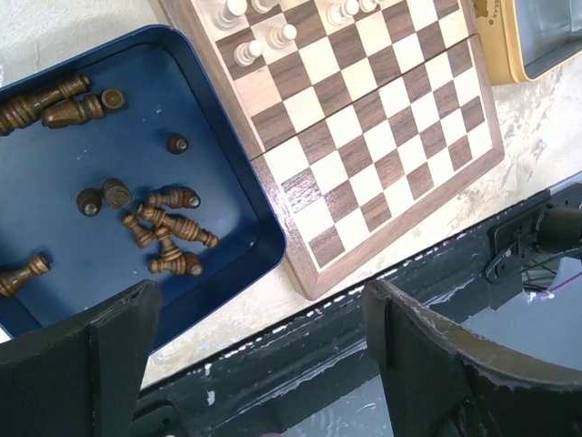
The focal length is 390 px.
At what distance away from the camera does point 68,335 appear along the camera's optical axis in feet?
0.284

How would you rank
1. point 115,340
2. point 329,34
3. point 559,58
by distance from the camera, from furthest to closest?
1. point 559,58
2. point 329,34
3. point 115,340

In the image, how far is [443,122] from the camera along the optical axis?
15.61 inches

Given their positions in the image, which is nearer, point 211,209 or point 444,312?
point 211,209

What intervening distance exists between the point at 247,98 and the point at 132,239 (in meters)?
0.140

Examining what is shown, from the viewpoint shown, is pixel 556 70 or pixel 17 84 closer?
pixel 17 84

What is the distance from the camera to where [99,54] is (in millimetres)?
242

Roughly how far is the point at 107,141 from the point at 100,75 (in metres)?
0.046

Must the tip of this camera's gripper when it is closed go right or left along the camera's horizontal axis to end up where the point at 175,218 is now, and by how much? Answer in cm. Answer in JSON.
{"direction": "left", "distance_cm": 8.0}

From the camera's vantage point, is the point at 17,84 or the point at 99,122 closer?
the point at 17,84

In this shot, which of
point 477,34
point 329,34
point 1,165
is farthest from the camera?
point 477,34

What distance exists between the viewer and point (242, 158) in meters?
0.285

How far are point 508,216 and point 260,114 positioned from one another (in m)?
0.372

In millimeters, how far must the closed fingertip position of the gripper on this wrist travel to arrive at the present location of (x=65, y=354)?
77

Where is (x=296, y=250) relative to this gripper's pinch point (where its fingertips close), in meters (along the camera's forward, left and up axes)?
(0.195, -0.014, -0.002)

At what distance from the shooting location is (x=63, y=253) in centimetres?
28.0

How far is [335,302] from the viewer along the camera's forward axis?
40.0 centimetres

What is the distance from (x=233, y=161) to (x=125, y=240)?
0.338 ft

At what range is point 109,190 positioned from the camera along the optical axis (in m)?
0.244

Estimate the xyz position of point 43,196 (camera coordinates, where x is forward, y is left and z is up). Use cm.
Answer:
(26.8, 17.3, 1.5)

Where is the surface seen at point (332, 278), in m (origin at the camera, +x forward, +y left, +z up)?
(0.367, -0.039, -0.056)

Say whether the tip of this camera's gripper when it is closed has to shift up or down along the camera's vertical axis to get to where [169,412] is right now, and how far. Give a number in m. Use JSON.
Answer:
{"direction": "down", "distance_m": 0.142}

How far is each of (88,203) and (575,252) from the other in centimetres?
52.2

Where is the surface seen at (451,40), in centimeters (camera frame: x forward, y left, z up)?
(38.3, -15.7, 17.4)

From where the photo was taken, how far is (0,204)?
258 mm

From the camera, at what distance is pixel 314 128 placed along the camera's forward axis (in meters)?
0.330

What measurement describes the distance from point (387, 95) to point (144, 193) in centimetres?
23.0
